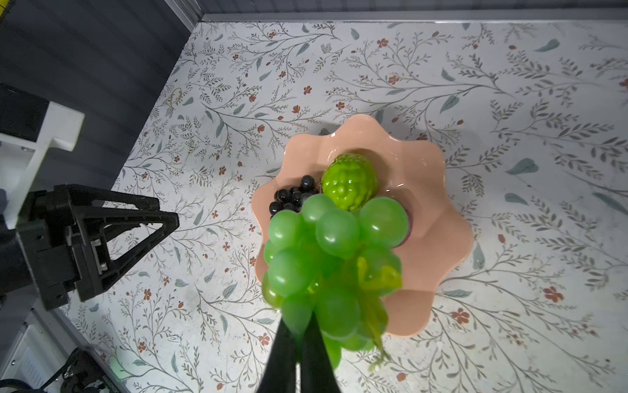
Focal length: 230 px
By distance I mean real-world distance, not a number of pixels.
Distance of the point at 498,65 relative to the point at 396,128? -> 15.4 cm
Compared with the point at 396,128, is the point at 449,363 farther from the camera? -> no
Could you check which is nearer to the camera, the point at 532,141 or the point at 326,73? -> the point at 532,141
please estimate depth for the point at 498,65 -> 33.8 cm
